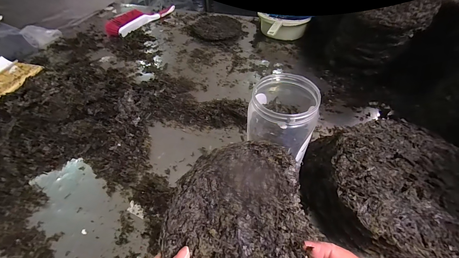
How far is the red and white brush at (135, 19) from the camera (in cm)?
105.2
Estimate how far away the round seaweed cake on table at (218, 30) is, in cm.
97.3
